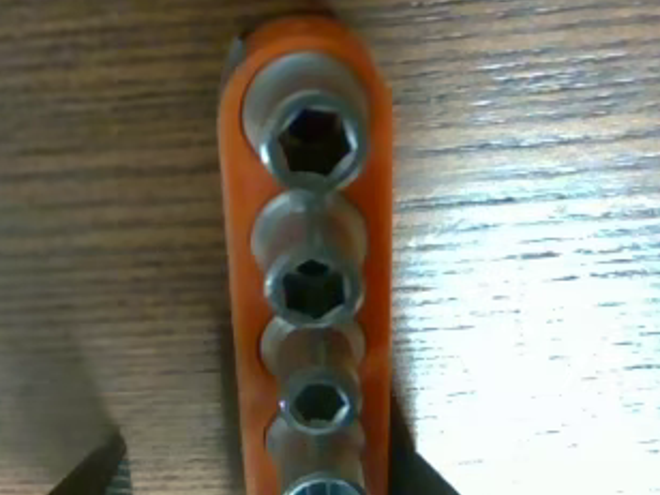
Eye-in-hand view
1. what is distance of point <202, 365> to the camera
Give it in m.
0.089 m
2. How far does point <519, 208> lie from the point of view of this shot? Give it in m.
0.082 m
3. Is distance camera to point <114, 67> smaller than 0.051 m? Yes or no?
no
4. How much is the distance from point <519, 208> to point <191, 140>? Give it in m.
0.038 m
5. Point <658, 412> — depth? Give it in m.
0.097 m
6. From where this photo was taken, how far away is point <191, 140>? Give it in m.
0.075 m
